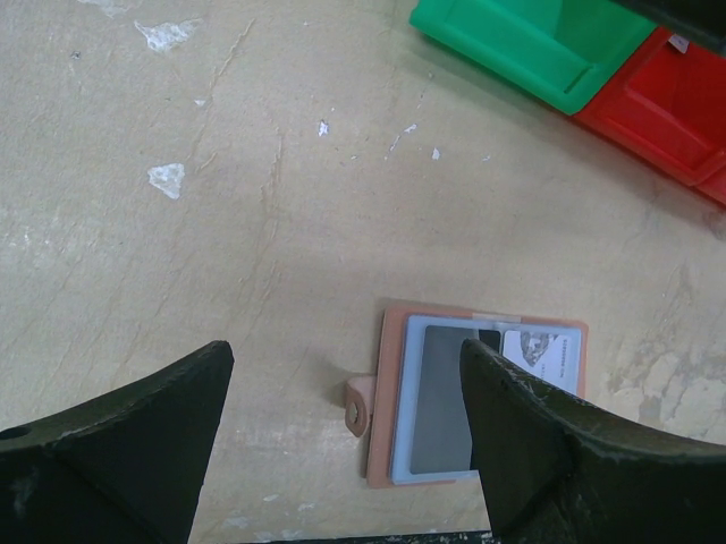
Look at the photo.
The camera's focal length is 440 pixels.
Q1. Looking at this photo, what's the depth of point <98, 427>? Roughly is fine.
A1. 0.08 m

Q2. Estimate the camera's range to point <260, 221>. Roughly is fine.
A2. 0.23 m

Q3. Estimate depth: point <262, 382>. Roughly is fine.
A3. 0.23 m

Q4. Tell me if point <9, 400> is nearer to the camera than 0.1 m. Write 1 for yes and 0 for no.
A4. 0

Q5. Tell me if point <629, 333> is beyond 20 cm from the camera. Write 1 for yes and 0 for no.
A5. 1

